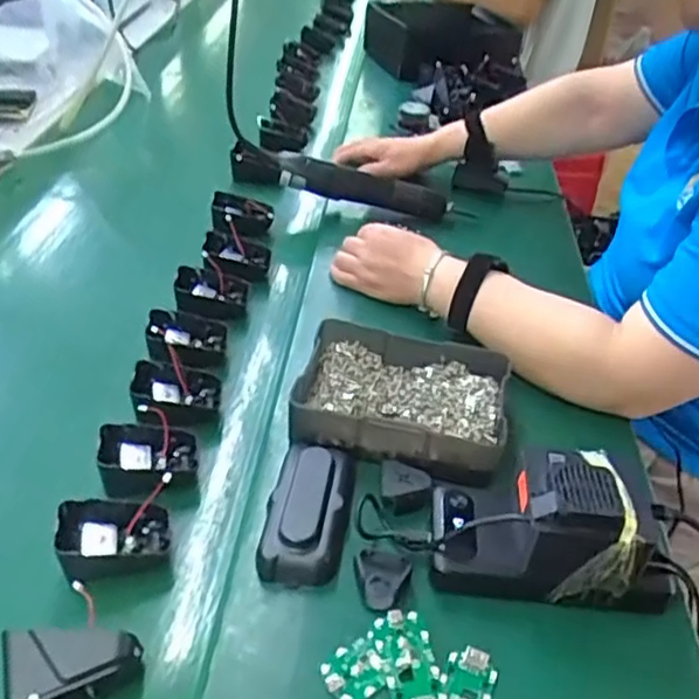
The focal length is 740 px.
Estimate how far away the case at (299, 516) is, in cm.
49.7
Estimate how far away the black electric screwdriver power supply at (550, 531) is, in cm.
46.9
